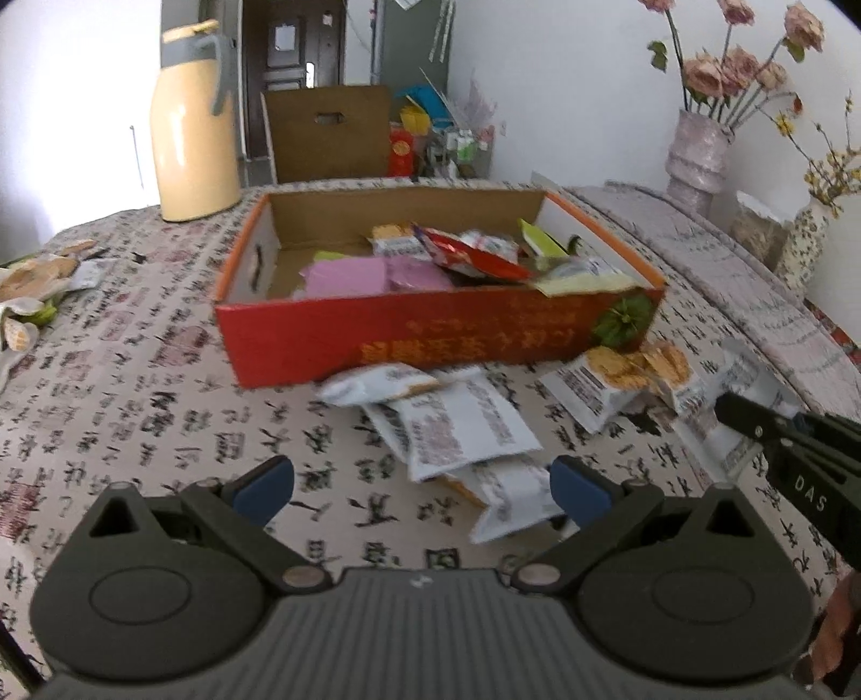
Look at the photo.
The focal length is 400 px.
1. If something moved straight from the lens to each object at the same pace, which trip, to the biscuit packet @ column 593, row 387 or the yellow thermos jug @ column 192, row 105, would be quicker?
the biscuit packet
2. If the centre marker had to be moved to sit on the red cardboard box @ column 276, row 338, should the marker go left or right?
left
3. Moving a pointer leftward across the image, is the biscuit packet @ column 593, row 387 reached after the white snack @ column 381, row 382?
no
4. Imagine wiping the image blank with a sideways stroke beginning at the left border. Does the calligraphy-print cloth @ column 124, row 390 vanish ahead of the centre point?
yes
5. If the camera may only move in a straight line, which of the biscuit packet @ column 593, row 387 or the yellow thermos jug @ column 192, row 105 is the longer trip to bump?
the yellow thermos jug
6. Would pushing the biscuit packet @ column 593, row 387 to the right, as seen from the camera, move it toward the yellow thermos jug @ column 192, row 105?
no
